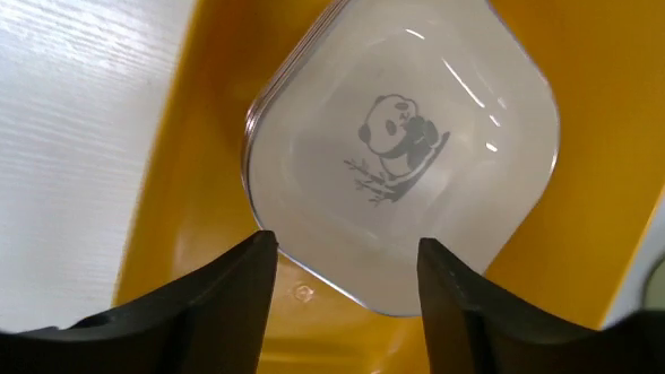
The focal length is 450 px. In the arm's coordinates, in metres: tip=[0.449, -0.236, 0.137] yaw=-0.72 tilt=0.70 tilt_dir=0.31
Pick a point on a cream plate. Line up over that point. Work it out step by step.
Cream plate: pixel (402, 139)
Spot straight below the gripper: (290, 188)
Offset right in the image ≈ 0.065 m
Offset up in the image ≈ 0.018 m
Image right, in the arm's axes = (cos(yaw), sin(yaw)) = (cos(-0.72), sin(-0.72)) = (0.752, -0.659)
Image up, in the arm's axes = (-sin(yaw), cos(yaw)) = (0.659, 0.752)
Move = offset right × image right + offset up × image up = 0.065 × (0.752, -0.659) + 0.018 × (0.659, 0.752) = (0.061, -0.029) m
New position = tip + move = (0.449, -0.236) + (0.061, -0.029) = (0.510, -0.265) m
Length of the move = √(0.061² + (-0.029)²) = 0.068 m
Already lined up (within 0.02 m)? 0.068 ≥ 0.02, so no
